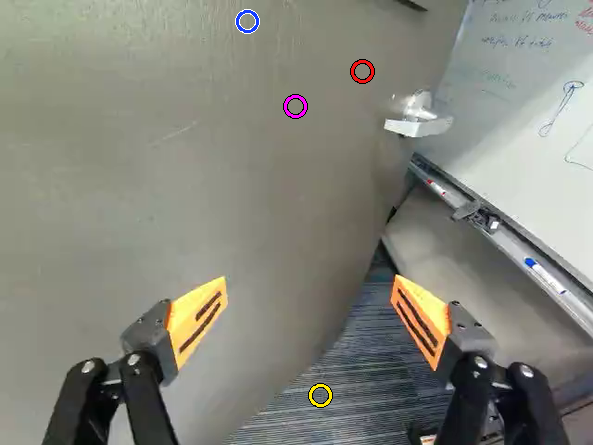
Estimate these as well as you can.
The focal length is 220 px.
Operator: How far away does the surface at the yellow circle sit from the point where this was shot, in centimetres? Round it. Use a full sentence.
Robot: The surface at the yellow circle is at a depth of 90 centimeters.
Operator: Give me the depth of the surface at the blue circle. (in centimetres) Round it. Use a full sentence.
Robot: The camera depth at the surface at the blue circle is 19 centimeters.
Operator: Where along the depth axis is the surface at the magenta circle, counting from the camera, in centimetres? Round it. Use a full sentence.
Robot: Relative to the camera, the surface at the magenta circle sits at a depth of 27 centimeters.
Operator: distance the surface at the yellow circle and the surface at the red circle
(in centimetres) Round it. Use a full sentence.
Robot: Taking depth into account, the surface at the yellow circle and the surface at the red circle are 107 centimeters apart.
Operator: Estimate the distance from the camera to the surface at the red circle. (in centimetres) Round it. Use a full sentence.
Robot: The camera is separated from the surface at the red circle by 30 centimeters.
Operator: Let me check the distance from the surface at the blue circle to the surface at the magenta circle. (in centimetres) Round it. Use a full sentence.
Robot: As the crow flies, the surface at the blue circle to the surface at the magenta circle is 9 centimeters.
